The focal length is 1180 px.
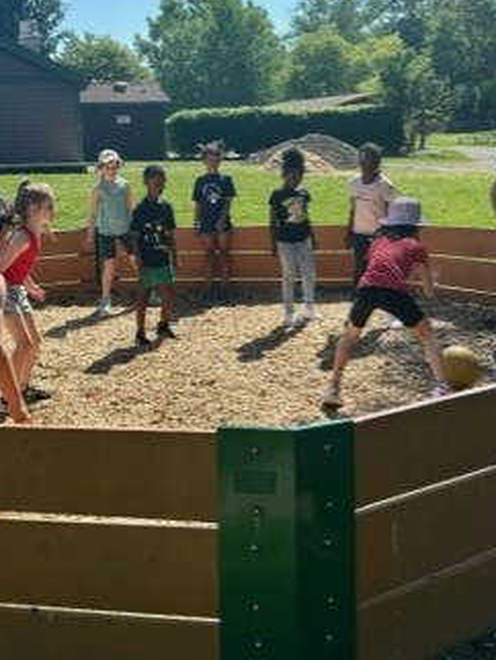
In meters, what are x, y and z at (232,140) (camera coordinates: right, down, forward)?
(-0.66, -8.17, 50.77)

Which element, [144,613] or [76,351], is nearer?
[144,613]

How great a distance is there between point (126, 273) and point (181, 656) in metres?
10.5

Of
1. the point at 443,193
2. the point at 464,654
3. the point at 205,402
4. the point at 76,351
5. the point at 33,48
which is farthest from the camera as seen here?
the point at 33,48

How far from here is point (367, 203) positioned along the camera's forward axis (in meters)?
11.6

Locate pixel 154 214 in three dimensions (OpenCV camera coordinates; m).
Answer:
(-0.83, -1.03, 10.45)

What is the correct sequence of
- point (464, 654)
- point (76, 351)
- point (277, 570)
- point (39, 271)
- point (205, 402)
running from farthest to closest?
point (39, 271) > point (76, 351) > point (205, 402) > point (464, 654) > point (277, 570)

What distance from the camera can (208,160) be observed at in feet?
43.4

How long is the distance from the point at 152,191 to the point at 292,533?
7.21 m

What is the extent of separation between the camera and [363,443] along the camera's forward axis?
3899 millimetres

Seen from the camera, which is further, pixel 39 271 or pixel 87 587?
pixel 39 271

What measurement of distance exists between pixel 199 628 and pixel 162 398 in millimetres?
4901

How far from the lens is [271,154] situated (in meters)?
42.0

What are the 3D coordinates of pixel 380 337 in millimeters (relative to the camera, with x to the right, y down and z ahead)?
(1211, 62, 10994)

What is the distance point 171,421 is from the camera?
8.02 metres

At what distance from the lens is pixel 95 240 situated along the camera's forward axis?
13.3m

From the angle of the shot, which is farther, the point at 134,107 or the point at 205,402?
the point at 134,107

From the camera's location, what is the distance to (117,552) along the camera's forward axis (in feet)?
12.9

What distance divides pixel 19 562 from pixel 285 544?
0.99 meters

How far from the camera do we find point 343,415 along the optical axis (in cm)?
806

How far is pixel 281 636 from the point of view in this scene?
12.1 ft

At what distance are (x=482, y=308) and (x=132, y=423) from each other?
567 centimetres

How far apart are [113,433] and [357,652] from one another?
1060mm
